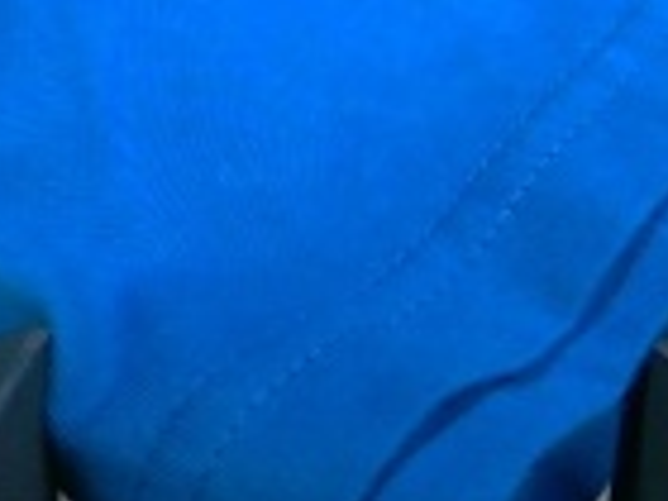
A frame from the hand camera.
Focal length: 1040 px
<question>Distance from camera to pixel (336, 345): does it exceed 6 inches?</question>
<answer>no</answer>
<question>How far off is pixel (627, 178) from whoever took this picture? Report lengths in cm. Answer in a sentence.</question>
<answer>The distance from the camera to pixel (627, 178) is 10.6 centimeters.</answer>
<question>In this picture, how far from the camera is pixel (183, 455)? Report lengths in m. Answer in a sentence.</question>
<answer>The camera sees pixel (183, 455) at a depth of 0.084 meters.</answer>
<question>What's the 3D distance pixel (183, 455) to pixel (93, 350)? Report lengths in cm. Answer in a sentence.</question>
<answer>Pixel (183, 455) and pixel (93, 350) sit about 1.6 centimeters from each other.</answer>
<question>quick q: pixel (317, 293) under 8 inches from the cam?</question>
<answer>yes</answer>
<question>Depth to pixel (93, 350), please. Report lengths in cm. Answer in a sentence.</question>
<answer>From where the picture was taken, pixel (93, 350) is about 9.4 centimeters away.</answer>
